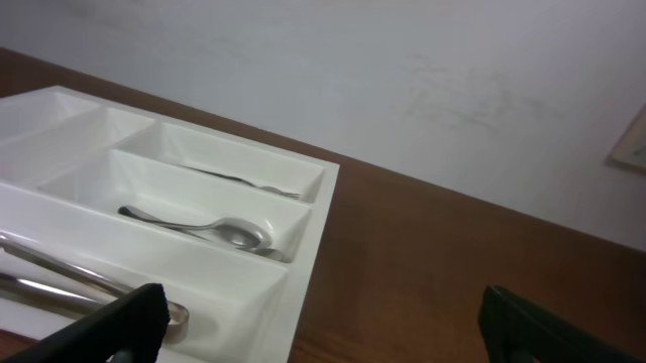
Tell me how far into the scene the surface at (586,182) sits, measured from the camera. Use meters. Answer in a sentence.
The camera is separated from the surface at (586,182) by 0.551 m.

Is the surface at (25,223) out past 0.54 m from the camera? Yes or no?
No.

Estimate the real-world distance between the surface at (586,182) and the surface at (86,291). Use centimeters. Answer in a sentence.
Between the surface at (586,182) and the surface at (86,291), the distance is 71.0 cm.

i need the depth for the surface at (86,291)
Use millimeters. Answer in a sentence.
The distance between the lens and the surface at (86,291) is 263 mm.

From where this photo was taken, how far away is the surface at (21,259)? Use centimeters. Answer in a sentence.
Seen from the camera, the surface at (21,259) lies at a depth of 27.6 cm.

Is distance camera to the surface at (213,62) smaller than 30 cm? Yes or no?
No.

